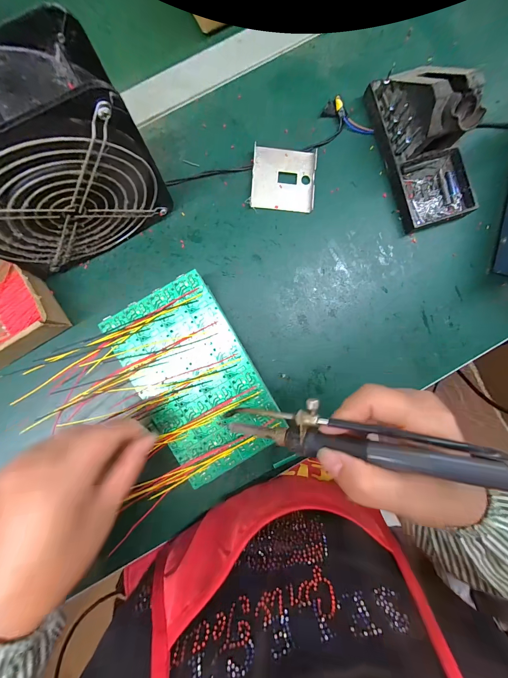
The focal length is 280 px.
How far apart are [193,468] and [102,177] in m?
0.246

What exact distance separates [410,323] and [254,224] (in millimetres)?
207

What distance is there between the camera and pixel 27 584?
14.8cm

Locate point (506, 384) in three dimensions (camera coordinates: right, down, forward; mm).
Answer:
(729, 131, 799)

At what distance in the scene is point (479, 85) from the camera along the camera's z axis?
0.809 feet

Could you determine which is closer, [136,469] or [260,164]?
[136,469]

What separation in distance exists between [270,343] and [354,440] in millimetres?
149

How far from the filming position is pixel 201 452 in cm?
25.7

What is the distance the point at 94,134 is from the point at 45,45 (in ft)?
0.169

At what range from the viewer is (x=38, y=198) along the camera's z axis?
0.634 ft

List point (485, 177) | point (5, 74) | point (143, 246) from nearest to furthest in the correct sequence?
point (5, 74), point (143, 246), point (485, 177)

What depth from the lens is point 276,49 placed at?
0.306 meters

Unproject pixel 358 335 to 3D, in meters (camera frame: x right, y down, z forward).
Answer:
(0.117, -0.004, 0.310)

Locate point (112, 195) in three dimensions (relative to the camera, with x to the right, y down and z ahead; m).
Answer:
(-0.117, -0.118, 0.229)

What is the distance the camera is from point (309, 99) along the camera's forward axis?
0.310 m

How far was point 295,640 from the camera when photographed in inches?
6.80

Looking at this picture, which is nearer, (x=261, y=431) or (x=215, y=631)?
(x=215, y=631)

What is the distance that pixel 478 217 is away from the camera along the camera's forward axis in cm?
32.3

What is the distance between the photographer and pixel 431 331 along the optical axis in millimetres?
314

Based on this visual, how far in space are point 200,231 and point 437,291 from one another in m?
0.276

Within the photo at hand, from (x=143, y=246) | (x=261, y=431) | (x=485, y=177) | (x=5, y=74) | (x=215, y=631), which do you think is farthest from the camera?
(x=485, y=177)

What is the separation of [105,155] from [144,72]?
201 mm
